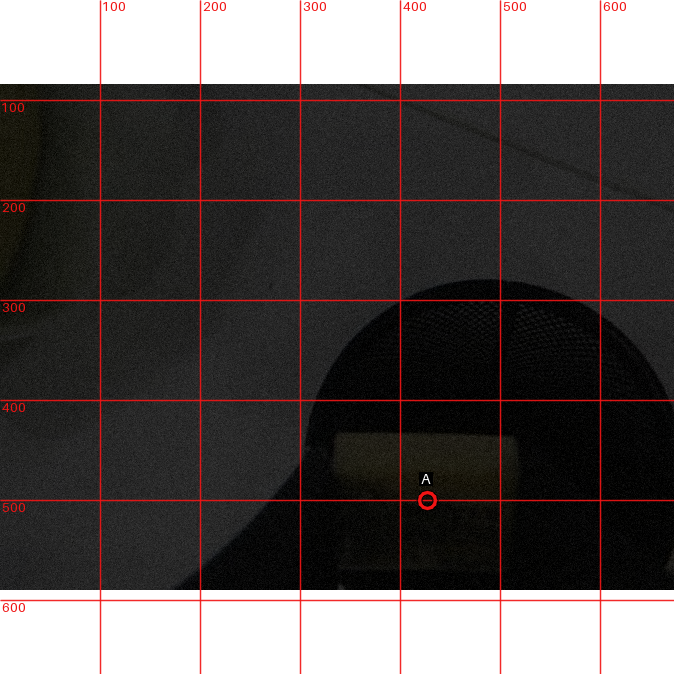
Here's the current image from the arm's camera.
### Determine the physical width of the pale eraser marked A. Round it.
3 cm

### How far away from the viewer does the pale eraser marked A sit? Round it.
11 cm

